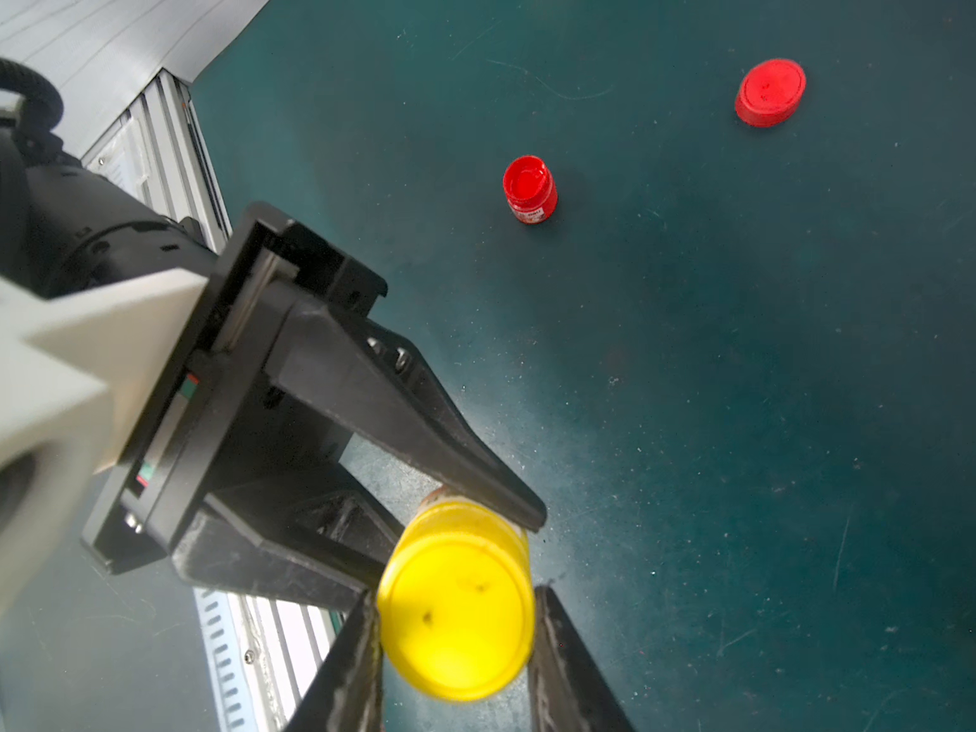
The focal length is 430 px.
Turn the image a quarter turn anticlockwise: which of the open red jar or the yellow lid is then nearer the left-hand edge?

the open red jar

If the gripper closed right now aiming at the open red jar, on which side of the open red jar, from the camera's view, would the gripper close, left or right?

left

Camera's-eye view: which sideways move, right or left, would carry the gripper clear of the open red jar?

left

